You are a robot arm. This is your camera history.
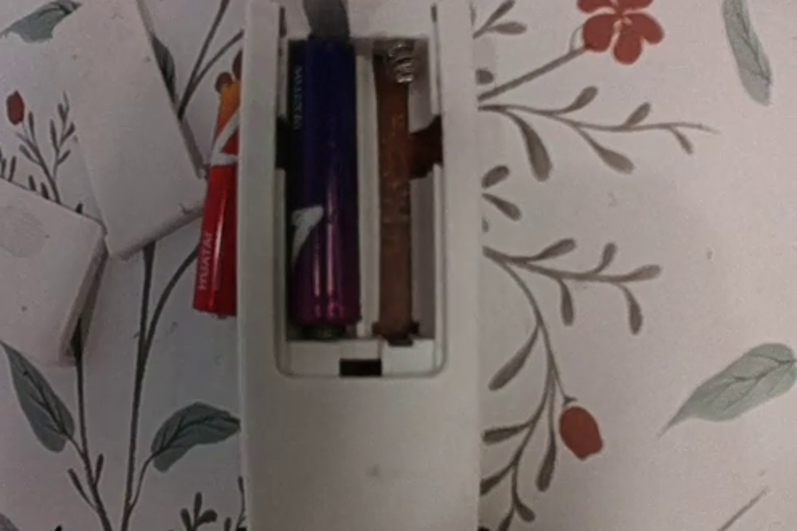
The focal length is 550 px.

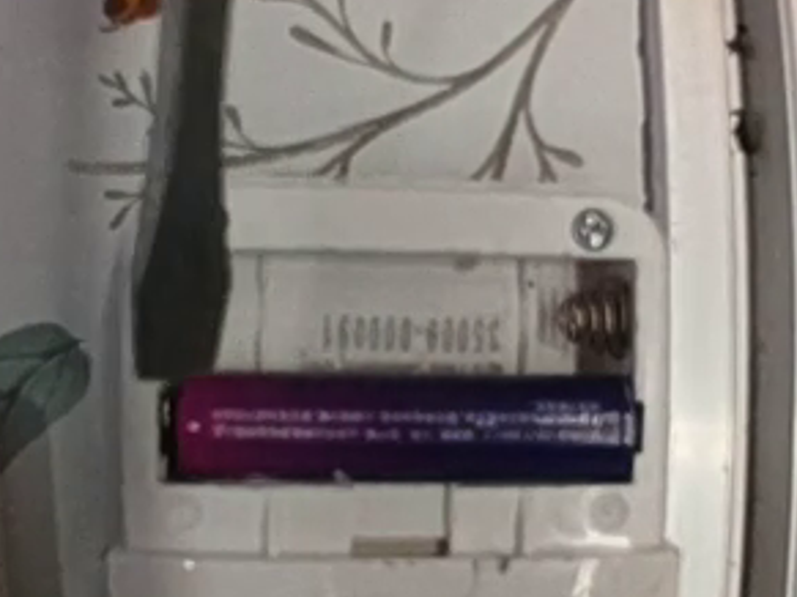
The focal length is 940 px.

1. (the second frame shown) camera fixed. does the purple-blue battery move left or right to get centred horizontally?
Right.
